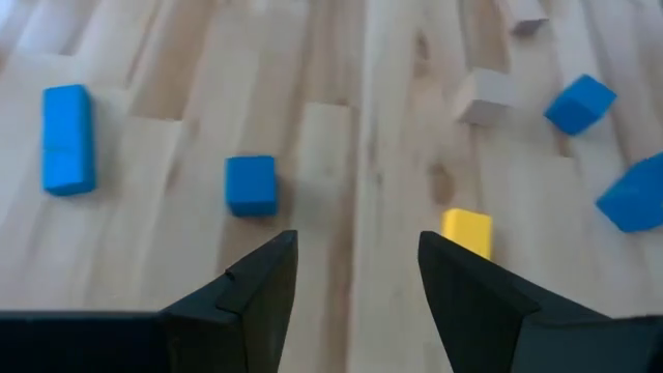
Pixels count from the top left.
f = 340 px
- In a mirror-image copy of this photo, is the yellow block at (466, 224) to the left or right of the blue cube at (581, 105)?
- right
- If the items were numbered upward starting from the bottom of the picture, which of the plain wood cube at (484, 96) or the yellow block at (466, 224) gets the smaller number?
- the yellow block
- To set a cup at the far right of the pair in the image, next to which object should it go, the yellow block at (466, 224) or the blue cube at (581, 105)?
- the blue cube
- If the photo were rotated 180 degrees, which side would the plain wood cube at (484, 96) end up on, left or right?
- left
